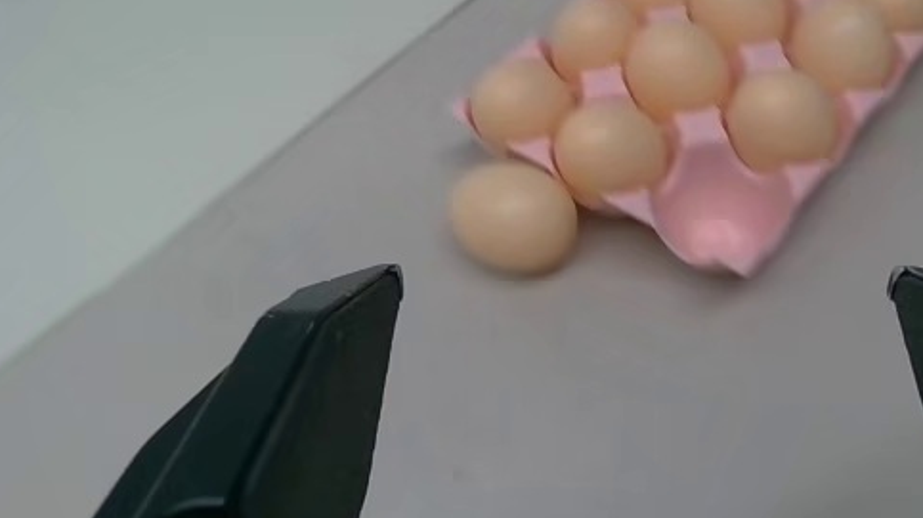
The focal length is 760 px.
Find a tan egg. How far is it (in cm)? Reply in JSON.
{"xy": [513, 216], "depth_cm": 25.5}
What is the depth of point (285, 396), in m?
0.067
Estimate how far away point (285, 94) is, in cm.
34.8
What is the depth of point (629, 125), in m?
0.266
